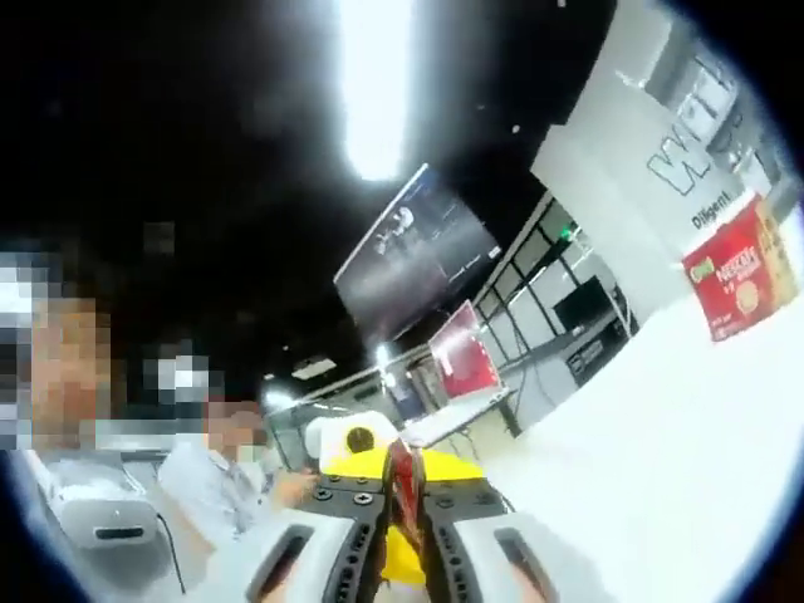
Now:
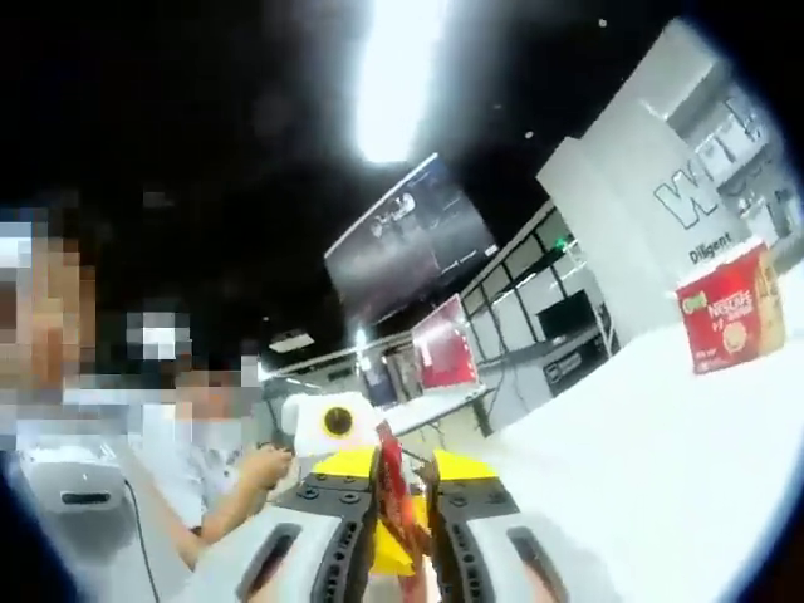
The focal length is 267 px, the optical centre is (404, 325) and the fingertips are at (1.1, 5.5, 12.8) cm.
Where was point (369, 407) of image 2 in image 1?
[389, 424]
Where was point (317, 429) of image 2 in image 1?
[339, 449]
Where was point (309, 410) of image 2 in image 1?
[331, 432]
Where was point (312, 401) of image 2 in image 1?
[333, 423]
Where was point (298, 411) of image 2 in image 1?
[320, 434]
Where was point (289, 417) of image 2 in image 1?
[312, 441]
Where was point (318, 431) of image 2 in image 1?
[341, 451]
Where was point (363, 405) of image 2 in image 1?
[383, 422]
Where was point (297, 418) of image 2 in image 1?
[320, 442]
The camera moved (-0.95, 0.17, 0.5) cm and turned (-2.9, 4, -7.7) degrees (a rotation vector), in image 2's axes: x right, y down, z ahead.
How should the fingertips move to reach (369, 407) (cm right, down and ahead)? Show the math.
Same point in image 1: (389, 424)
Lens distortion: too large to triangulate
Depth by eye ~ 21.3 cm
Right of the camera ~ -2.8 cm
Down from the camera ~ 6.8 cm
Offset = (right, down, depth) - fingertips = (-2.8, 6.8, 21.3) - (1.1, 5.5, 12.8) = (-3.9, 1.3, 8.5) cm
Would closing now pinch that exact spot? no
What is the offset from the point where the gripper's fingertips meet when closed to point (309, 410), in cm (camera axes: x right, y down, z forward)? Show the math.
Same point in image 1: (331, 432)
Lens distortion: small
Without the rotation = (331, 432) rotated by (2.9, -4, 7.7) degrees = (299, 407)
Disparity in x = 299 - 309 = -10 px
Pixels from centre = 299 - 404 = -105 px
Depth = (focal length * move right - pixels from centre * move ahead) / disparity = (267 * (-0.95) - (-105) * 0.5) / (-10) = (-253.65 - (-52.5)) / (-10) = -201.15 / (-10) = 20.1 cm
Right of the camera ~ -7.8 cm
Down from the camera ~ 7.0 cm
Offset = (right, down, depth) - fingertips = (-7.8, 7.0, 20.1) - (1.1, 5.5, 12.8) = (-8.9, 1.5, 7.3) cm
Would closing now pinch that exact spot? no
